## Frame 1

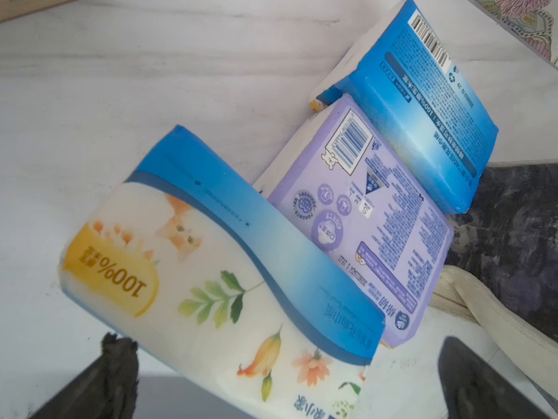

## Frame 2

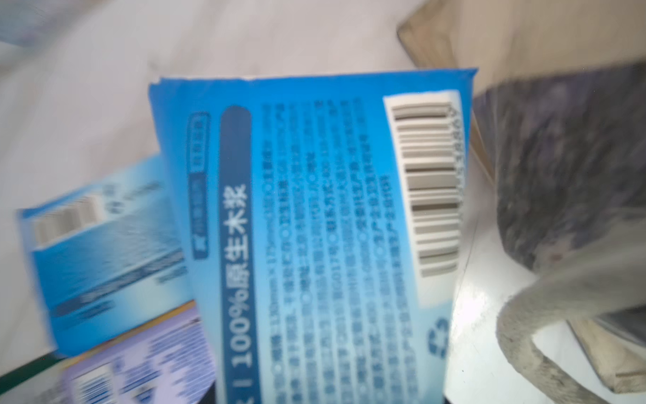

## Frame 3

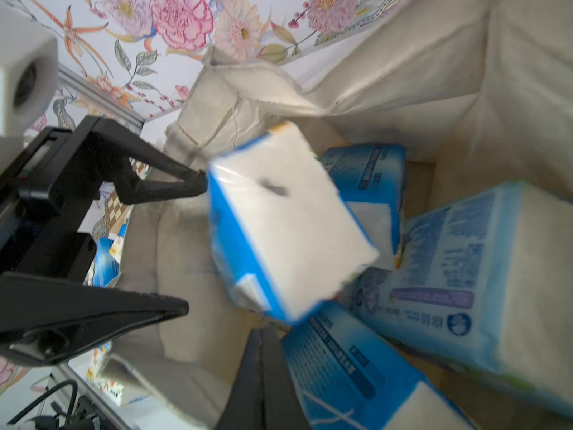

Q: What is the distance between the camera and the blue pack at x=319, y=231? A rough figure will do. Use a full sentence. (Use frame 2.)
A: The blue pack at x=319, y=231 sits 5 centimetres from the camera.
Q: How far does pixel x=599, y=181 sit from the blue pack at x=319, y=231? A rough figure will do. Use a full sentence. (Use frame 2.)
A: Taking depth into account, the blue pack at x=319, y=231 and pixel x=599, y=181 are 11 centimetres apart.
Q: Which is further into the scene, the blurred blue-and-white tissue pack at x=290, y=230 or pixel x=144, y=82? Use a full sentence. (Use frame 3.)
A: Measured from the camera, the farther of the blurred blue-and-white tissue pack at x=290, y=230 and pixel x=144, y=82 is pixel x=144, y=82.
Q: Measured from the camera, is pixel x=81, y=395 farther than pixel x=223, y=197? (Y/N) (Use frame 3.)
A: Y
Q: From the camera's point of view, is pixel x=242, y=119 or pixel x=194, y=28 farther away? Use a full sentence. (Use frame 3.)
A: In terms of distance to the camera, between pixel x=194, y=28 and pixel x=242, y=119 the larger belongs to pixel x=194, y=28.
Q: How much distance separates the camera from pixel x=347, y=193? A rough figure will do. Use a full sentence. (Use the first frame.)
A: The distance between the lens and pixel x=347, y=193 is 19 centimetres.
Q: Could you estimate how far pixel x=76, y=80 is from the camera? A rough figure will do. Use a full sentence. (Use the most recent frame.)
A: The depth at pixel x=76, y=80 is 64 centimetres.
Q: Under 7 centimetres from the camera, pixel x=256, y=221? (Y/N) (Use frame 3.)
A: N
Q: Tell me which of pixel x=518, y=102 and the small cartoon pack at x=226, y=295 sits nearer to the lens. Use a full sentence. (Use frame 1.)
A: Measured from the camera, the closer of pixel x=518, y=102 and the small cartoon pack at x=226, y=295 is the small cartoon pack at x=226, y=295.
